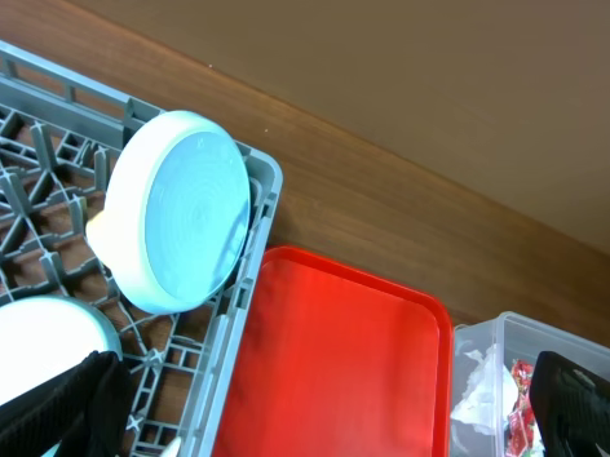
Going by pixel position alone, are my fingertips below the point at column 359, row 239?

Yes.

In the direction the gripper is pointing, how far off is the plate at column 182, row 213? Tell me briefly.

Roughly 9.9 inches ahead of the tips.

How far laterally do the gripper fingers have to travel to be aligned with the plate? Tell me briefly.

Something like 4.9 inches left.

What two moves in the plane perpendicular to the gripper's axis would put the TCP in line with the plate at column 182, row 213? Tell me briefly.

The gripper should go 4.9 inches left and 2.9 inches down.

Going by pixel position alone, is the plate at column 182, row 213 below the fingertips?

No.

